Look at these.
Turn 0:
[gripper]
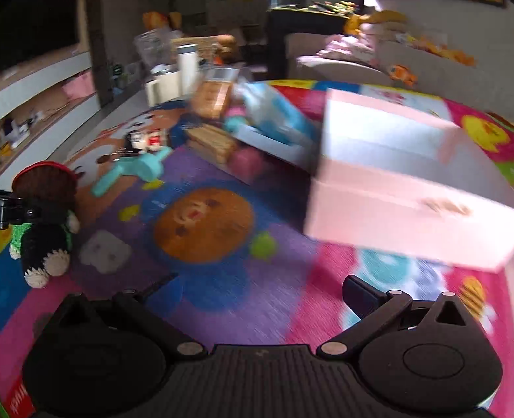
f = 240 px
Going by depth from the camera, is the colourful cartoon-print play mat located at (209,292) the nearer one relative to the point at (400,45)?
Yes.
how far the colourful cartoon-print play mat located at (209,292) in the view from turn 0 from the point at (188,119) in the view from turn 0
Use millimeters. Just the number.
294
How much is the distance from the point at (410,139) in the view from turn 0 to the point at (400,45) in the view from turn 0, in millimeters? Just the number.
1634
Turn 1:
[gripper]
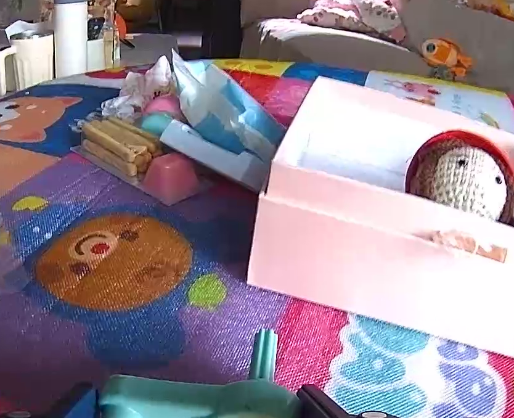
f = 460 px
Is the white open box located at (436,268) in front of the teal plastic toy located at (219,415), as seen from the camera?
No.
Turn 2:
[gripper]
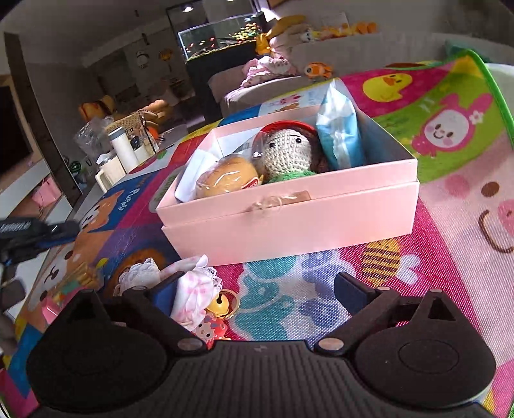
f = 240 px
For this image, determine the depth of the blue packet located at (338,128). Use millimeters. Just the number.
206
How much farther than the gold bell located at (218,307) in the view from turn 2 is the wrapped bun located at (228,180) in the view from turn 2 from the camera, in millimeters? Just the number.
41
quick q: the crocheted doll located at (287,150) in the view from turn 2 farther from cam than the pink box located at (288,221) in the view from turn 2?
Yes.
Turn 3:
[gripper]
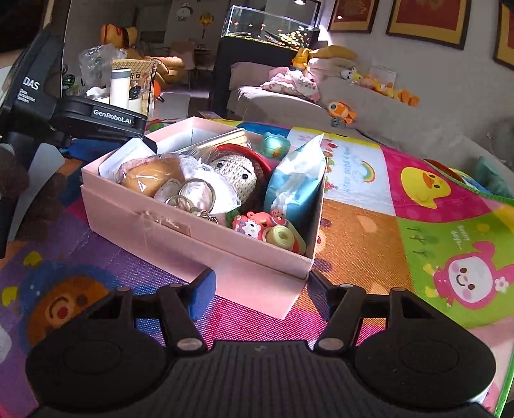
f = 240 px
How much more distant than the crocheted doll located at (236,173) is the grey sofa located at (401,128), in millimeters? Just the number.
805
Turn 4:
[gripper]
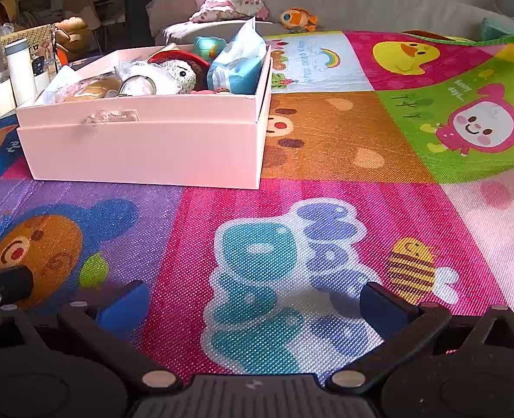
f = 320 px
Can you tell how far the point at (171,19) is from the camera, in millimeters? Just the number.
1811
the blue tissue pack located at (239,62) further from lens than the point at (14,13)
No.
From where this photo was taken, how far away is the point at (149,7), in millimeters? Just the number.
1808
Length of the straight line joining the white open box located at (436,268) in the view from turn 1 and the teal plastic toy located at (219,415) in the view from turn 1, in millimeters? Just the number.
129
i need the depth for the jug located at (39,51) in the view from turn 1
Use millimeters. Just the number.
767
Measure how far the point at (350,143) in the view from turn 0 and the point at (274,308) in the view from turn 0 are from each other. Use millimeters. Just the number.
234
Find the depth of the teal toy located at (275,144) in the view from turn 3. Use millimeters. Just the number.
259
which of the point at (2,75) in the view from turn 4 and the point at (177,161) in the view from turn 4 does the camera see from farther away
point at (2,75) in the view from turn 4
